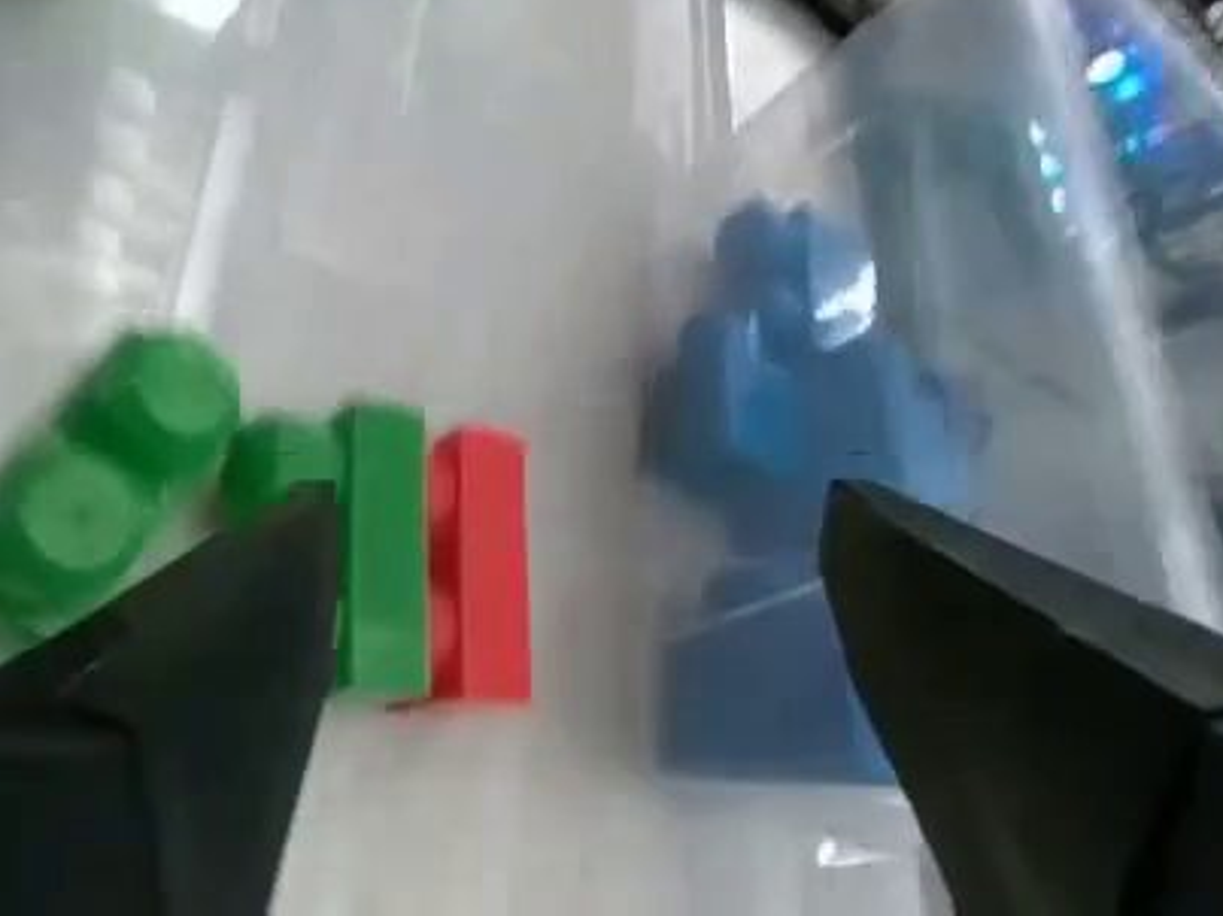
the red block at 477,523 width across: 2 cm
